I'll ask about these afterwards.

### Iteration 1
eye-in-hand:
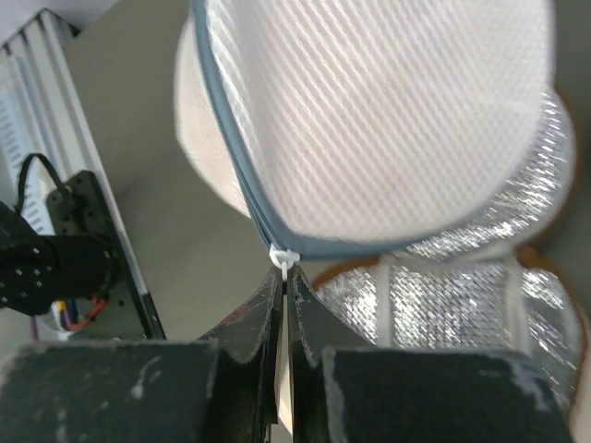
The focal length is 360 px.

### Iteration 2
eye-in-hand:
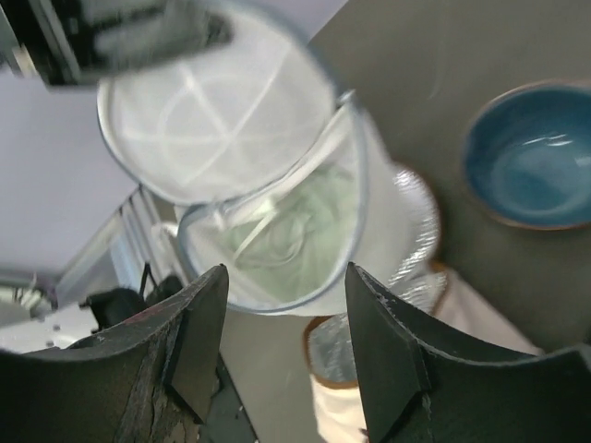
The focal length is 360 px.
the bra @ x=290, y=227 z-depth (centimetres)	34.0
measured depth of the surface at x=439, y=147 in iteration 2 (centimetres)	42.2
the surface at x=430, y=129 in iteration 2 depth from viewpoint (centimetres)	43.5
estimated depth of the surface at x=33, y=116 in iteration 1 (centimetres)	41.8
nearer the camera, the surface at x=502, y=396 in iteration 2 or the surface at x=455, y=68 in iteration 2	surface at x=502, y=396 in iteration 2
